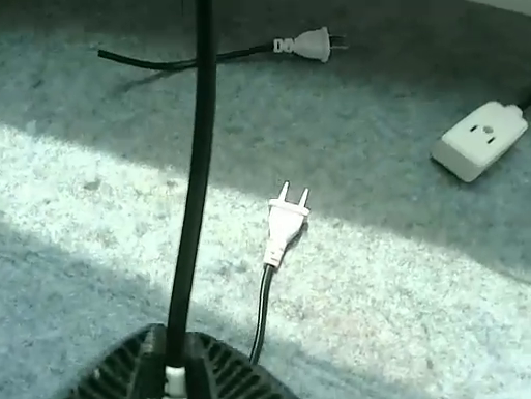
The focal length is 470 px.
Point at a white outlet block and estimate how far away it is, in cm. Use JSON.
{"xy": [479, 140], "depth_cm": 27.3}
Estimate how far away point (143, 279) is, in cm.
27.9
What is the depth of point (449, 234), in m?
0.272
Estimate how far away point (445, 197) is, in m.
0.283
